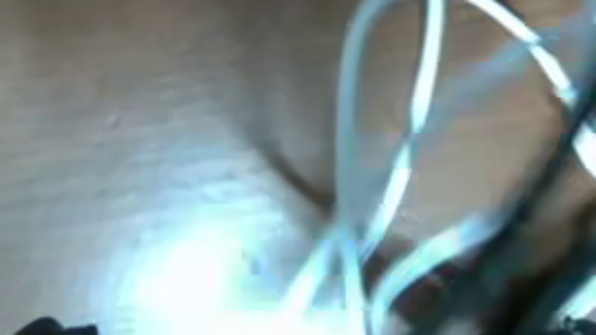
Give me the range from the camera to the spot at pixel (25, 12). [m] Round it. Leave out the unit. 0.16
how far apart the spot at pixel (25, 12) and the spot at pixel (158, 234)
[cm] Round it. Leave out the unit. 6
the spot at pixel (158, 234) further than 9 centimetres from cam yes
